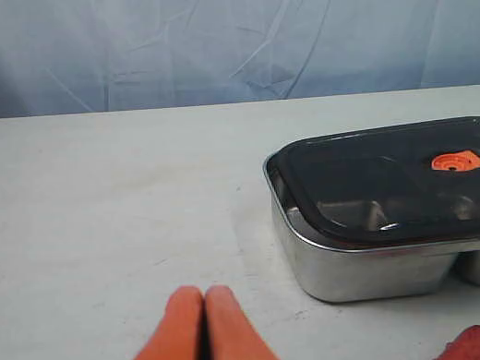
Operator: To center the gripper on the lunch box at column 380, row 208, go left or right?
Robot: Right
Operator: Align with the lid: left or right?
Robot: Right
Operator: Checking alignment with the orange valve at column 464, row 161: does the arm go left or right?
Robot: Right
Operator: The lid: how far in front of the fingers, along the direction the hand points (millimeters)?
Robot: 217 mm
Operator: Would the hand remain short of the orange valve at column 464, row 161 following a 530 mm forward move along its axis?
Robot: No
Operator: Range to the lunch box (millimeters)?
Robot: 315 mm
